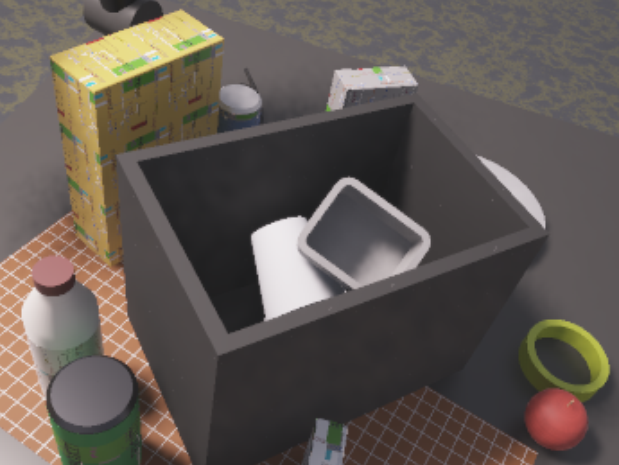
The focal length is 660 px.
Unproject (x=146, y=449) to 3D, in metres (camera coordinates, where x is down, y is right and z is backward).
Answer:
(0.196, -0.147, -0.594)

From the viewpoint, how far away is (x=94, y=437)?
0.48 m

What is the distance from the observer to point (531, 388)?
0.71 meters

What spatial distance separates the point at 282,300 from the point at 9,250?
13.34 inches

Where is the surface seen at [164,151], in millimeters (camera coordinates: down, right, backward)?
(-65, -117, -538)

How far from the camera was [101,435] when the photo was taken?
482mm

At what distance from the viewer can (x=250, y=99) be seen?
745 mm

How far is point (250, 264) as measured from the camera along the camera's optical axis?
70.7cm

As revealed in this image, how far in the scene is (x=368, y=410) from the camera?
2.128 feet

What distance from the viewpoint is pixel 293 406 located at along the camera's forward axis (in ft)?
1.78

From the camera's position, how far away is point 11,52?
2.06 meters
